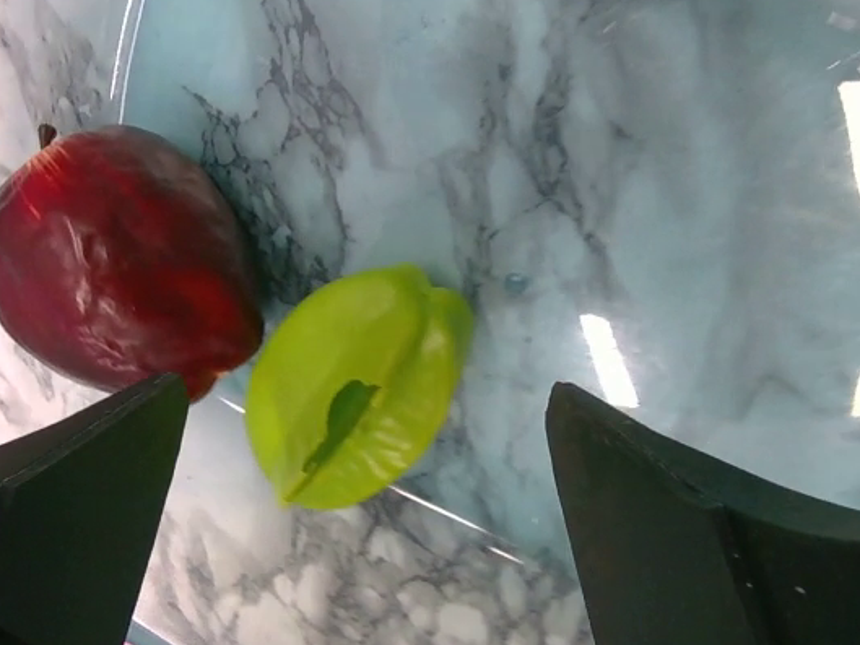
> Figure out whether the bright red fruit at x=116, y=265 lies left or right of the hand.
I'm going with left.
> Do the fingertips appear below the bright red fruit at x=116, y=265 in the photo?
Yes.
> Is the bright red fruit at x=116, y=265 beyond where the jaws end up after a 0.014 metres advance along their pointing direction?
yes
